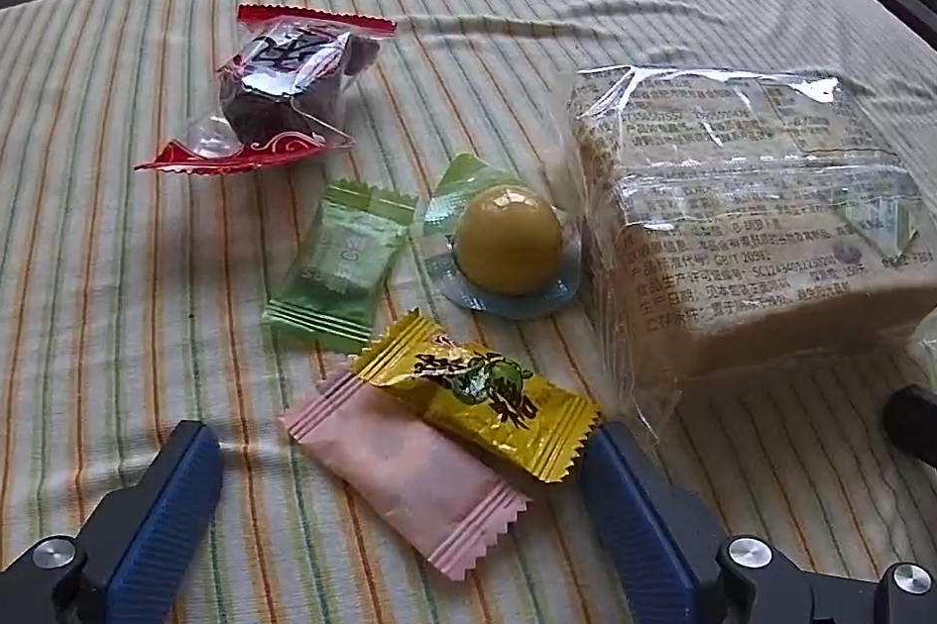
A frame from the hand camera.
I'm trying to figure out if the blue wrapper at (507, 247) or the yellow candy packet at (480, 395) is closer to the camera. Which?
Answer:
The yellow candy packet
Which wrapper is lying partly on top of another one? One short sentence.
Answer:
The yellow wrapper is lying partly on the pink one.
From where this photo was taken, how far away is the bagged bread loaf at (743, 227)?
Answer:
11.7 centimeters
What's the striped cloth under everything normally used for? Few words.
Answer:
covering a bed or table
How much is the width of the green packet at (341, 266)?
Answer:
2.2 centimeters
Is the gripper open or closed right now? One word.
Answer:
Open
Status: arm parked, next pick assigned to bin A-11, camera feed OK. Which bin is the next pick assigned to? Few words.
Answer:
bin A-11
